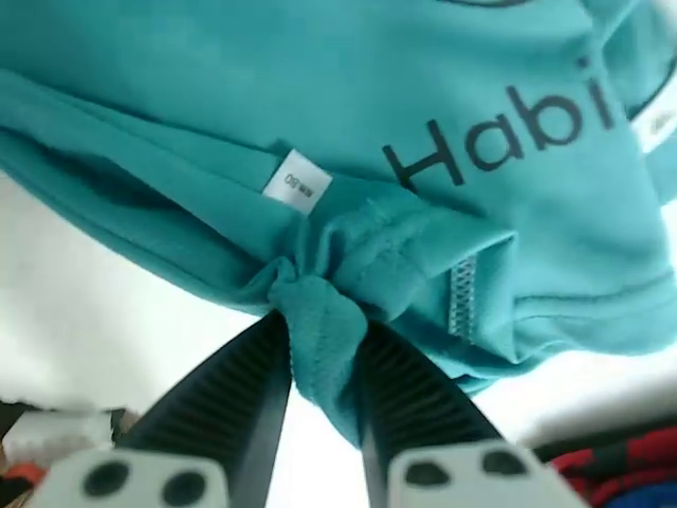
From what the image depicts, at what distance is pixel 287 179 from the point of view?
0.137m

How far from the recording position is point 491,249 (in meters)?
0.135

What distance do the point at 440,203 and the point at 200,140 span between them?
0.070m

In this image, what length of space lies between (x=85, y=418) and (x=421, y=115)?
0.222 m

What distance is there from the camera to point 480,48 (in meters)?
0.115

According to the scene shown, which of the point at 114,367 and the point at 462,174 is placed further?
the point at 114,367

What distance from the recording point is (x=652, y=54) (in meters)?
0.110

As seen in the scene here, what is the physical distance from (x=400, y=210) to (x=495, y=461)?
0.237 feet

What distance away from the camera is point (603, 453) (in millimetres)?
200

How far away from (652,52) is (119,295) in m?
0.200

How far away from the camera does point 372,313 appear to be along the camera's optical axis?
0.131m

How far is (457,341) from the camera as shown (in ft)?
0.483

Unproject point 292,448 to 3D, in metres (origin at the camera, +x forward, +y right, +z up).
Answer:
(0.241, -0.029, -0.098)

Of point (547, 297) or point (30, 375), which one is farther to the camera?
point (30, 375)

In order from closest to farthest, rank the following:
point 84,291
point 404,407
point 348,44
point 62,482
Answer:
1. point 62,482
2. point 404,407
3. point 348,44
4. point 84,291

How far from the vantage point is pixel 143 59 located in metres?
0.130

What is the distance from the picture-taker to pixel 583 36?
109 millimetres

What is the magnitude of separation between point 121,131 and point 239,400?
3.34 inches

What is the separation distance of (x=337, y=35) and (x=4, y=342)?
0.714 ft

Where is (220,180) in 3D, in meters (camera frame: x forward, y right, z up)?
(0.135, -0.036, 0.021)

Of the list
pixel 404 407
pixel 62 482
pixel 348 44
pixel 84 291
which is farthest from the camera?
pixel 84 291

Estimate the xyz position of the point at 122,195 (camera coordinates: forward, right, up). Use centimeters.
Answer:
(14.1, -6.7, 1.7)

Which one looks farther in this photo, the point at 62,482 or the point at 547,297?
the point at 547,297
